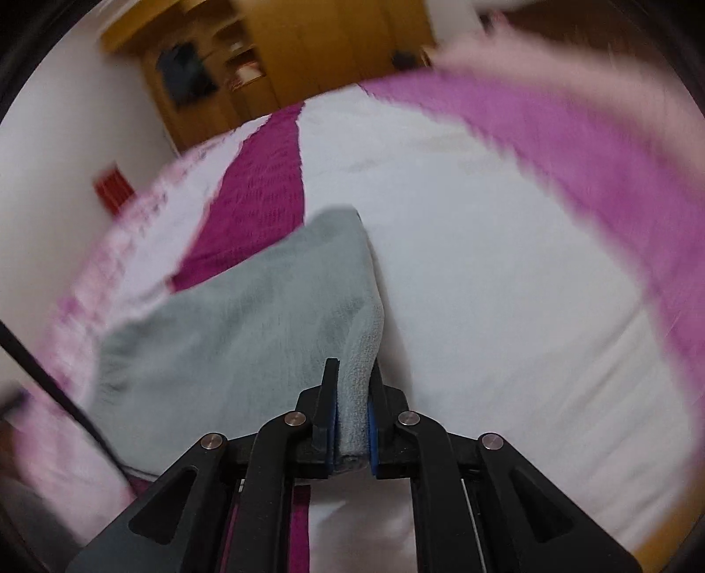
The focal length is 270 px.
Find which of the spot at pixel (208, 118) and the pants seen at (247, 318) lies farther from the camera. Answer: spot at pixel (208, 118)
Checking: how far is the spot at pixel (471, 142) from my camera right now in centimeters? Roughly is fine. Just the number. Answer: 34
Please determine how far apart the spot at pixel (529, 348) and the pants seen at (247, 318) are. In centimeters, please. Roughly is fine. Just the number. Answer: 20
